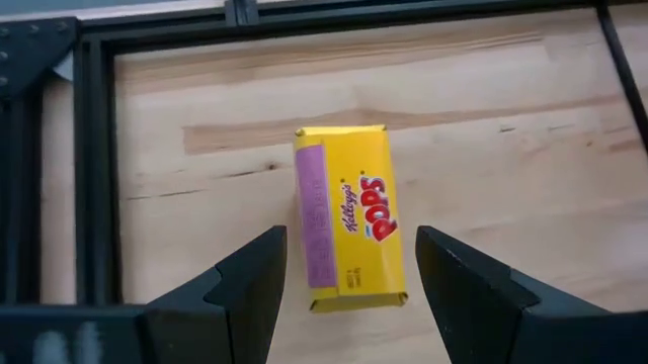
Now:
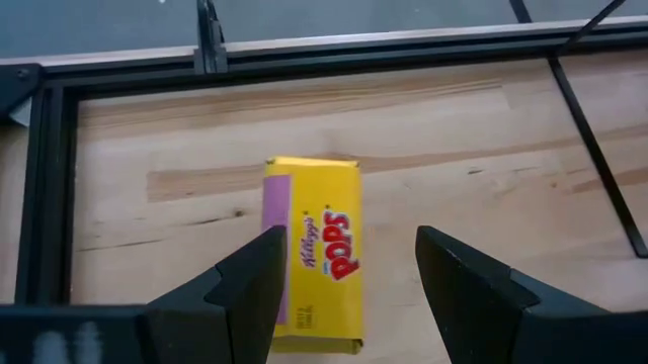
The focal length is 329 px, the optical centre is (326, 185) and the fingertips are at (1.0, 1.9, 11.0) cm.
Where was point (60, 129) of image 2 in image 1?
[100, 84]
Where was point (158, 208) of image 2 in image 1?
[195, 161]
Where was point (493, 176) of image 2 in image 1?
[525, 134]
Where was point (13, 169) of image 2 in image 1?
[62, 121]
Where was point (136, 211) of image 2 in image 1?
[175, 163]
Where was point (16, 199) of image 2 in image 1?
[67, 148]
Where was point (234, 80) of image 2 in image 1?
[265, 33]
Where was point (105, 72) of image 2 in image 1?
[139, 25]
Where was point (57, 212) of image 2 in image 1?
[104, 163]
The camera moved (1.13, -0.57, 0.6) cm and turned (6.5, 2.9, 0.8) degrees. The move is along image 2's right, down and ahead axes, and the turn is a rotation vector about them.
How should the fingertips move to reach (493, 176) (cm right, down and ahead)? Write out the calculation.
Same point in image 1: (525, 134)
Lens distortion: small
Without the rotation = (525, 134) rotated by (-6.5, -2.9, -0.8) degrees = (500, 170)
Disparity in x = 500 - 493 = 7 px, too small to triangulate
Depth ≈ 28.3 cm
Right of the camera ≈ 14.5 cm
Down from the camera ≈ -0.7 cm
From the fingertips = (right, down, depth) - fingertips = (14.5, -0.7, 28.3) - (1.0, 1.9, 11.0) = (13.5, -2.6, 17.3) cm
Between the fingers? no
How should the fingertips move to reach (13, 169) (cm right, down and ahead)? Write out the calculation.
Same point in image 1: (62, 121)
Lens distortion: small
Without the rotation = (62, 121) rotated by (-6.5, -2.9, -0.8) degrees = (37, 161)
Disparity in x = 37 - 13 = 24 px
Pixels from centre = 37 - 326 = -289 px
Depth = (focal length × move right - pixels from centre × move ahead) / disparity = (329 × 1.13 - (-289) × 0.6) / 24 = (371.77 - (-173.4)) / 24 = 545.17 / 24 = 22.7 cm
Right of the camera ≈ -21.9 cm
Down from the camera ≈ -1.1 cm
From the fingertips = (right, down, depth) - fingertips = (-21.9, -1.1, 22.7) - (1.0, 1.9, 11.0) = (-22.9, -3.0, 11.7) cm
Between the fingers? no
